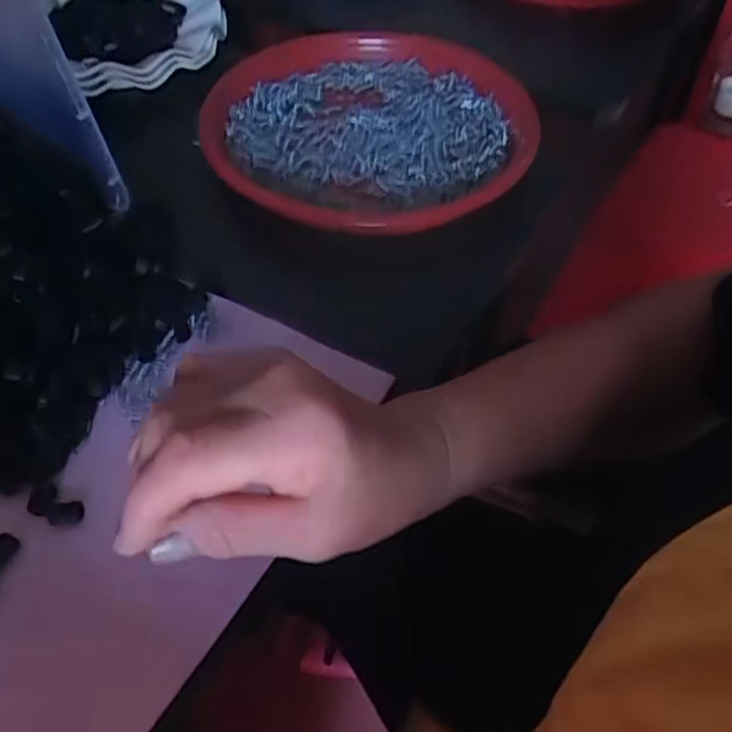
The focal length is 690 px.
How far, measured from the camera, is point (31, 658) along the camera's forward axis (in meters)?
0.29

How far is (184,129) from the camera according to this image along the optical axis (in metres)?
0.57

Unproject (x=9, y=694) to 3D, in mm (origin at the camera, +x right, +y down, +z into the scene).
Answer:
(-146, 134, 281)

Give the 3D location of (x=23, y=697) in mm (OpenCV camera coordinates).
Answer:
(-140, 135, 281)

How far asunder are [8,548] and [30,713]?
7.5 cm

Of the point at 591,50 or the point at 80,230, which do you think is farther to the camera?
the point at 591,50

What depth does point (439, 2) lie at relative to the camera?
27.77 inches

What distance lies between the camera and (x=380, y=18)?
0.69 m

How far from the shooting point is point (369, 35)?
56.2 centimetres

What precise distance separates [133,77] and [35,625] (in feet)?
1.35

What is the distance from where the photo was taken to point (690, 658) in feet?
0.66

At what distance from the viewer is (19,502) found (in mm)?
331

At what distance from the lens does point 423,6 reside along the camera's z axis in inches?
26.99

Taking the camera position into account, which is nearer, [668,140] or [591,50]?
[591,50]

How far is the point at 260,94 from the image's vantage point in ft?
1.75

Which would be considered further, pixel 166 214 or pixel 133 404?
pixel 166 214

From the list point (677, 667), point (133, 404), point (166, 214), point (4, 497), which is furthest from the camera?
point (166, 214)

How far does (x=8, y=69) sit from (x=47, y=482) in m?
0.25

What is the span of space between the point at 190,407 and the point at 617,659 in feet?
0.56

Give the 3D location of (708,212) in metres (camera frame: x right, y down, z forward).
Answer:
(0.552, -0.248, 1.107)

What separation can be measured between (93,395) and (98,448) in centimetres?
3.0

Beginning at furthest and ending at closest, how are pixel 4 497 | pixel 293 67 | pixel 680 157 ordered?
pixel 680 157 → pixel 293 67 → pixel 4 497

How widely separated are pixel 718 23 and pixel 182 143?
104.0 centimetres
